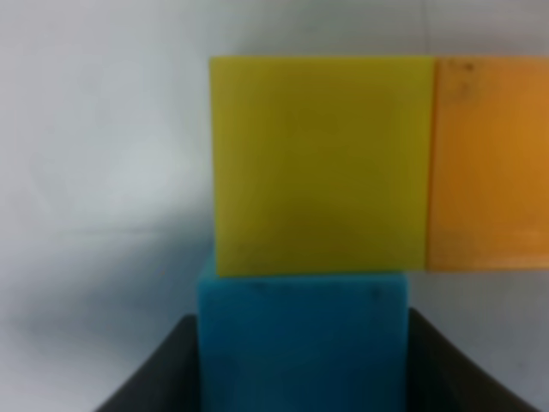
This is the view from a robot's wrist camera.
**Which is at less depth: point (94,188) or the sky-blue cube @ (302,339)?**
That would be the sky-blue cube @ (302,339).

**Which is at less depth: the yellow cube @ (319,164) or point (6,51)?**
That would be the yellow cube @ (319,164).

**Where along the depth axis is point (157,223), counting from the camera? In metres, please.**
About 0.131m.

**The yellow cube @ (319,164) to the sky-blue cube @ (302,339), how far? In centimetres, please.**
I get 3.3cm.

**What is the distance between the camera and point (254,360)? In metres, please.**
Its depth is about 0.098m.

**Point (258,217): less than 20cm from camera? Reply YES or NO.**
YES.

